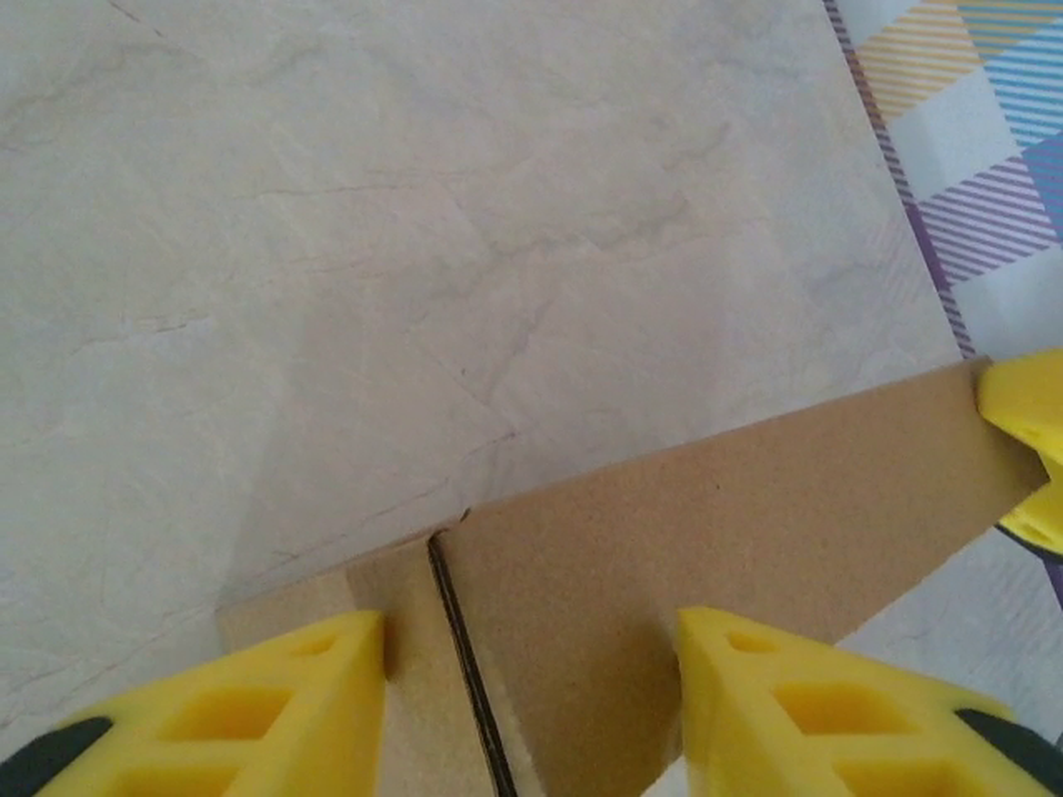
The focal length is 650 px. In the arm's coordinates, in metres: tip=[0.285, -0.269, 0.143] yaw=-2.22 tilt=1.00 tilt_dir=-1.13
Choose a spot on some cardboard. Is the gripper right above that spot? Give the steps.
Cardboard: pixel (794, 522)
Going straight down, the gripper lands at: (527, 647)
Gap right in the picture ≈ 0.049 m
Gap up in the picture ≈ 0.021 m
Picture right, in the arm's axes = (cos(yaw), sin(yaw)) = (cos(-2.22), sin(-2.22)) = (-0.605, -0.797)
Picture up, in the arm's axes = (-sin(yaw), cos(yaw)) = (0.797, -0.605)
Move = gap right × picture right + gap up × picture up = 0.049 × (-0.605, -0.797) + 0.021 × (0.797, -0.605) = (-0.013, -0.052) m
Goal = tip + move = (0.285, -0.269) + (-0.013, -0.052) = (0.272, -0.321) m
Length of the move = √((-0.013)² + (-0.052)²) = 0.054 m
Lined up (within 0.02 m)? 0.054 ≥ 0.02, so no
